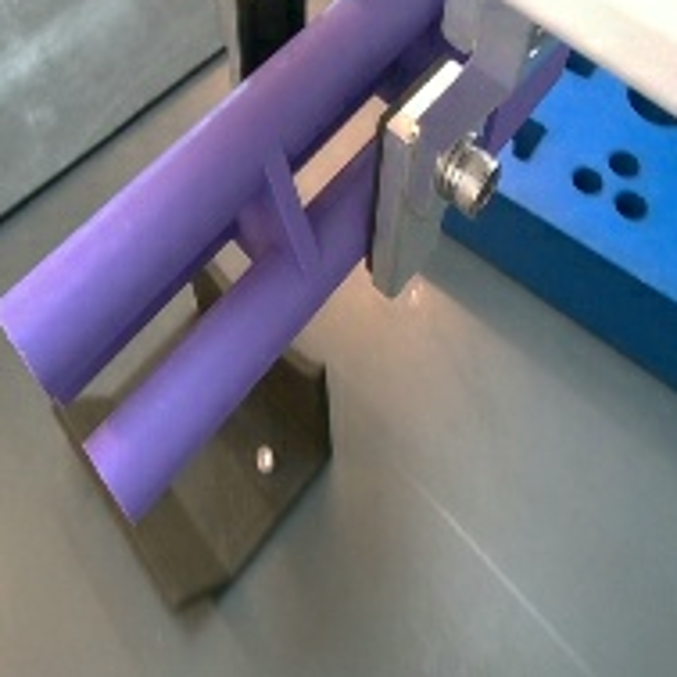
Say the depth of the point at (374, 406). Use a full sentence.
Answer: The point at (374, 406) appears at a camera distance of 34.3 cm.
Say the depth of the point at (281, 80). Use a full sentence.
Answer: The point at (281, 80) appears at a camera distance of 10.4 cm.
Say the depth of the point at (345, 342). Use a full sentence.
Answer: The point at (345, 342) appears at a camera distance of 36.4 cm.
Say the depth of the point at (478, 363). Use a full sentence.
Answer: The point at (478, 363) appears at a camera distance of 35.4 cm.
